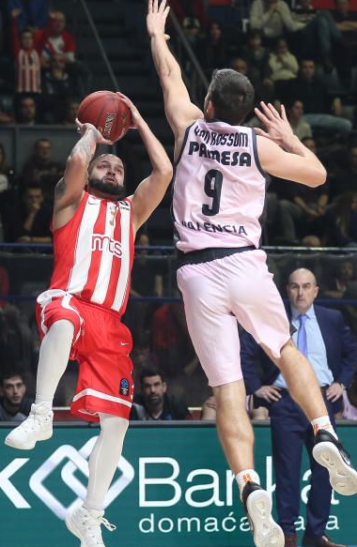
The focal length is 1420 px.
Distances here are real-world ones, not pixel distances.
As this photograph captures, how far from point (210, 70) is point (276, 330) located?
11833mm

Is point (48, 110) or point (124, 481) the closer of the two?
point (124, 481)

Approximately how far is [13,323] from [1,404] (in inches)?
37.5

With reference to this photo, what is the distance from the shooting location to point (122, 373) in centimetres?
905

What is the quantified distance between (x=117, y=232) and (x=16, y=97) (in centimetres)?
857

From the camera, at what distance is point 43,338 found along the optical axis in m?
8.80

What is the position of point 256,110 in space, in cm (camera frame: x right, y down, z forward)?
(46, -95, 828)

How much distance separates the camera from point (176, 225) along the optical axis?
8462 mm

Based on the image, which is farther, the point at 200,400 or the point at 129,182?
the point at 129,182

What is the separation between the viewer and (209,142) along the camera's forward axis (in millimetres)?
8370

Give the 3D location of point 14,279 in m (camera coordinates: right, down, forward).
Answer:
(-1.49, 0.05, 12.93)

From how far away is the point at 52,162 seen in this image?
54.1ft

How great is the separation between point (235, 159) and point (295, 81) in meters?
11.4

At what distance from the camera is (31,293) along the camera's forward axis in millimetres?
13003

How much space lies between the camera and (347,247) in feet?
53.9

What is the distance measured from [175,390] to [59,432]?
5.59 ft

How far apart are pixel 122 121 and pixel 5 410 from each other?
4.06 metres

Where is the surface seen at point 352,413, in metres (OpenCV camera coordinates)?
(1.68, 1.35, 13.71)

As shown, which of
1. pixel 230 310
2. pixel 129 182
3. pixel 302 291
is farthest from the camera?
pixel 129 182

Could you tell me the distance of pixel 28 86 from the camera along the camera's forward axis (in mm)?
17969

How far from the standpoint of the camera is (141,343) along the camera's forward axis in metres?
13.1

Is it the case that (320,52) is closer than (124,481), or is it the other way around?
(124,481)

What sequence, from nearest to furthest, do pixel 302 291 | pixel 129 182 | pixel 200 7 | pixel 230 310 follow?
1. pixel 230 310
2. pixel 302 291
3. pixel 129 182
4. pixel 200 7
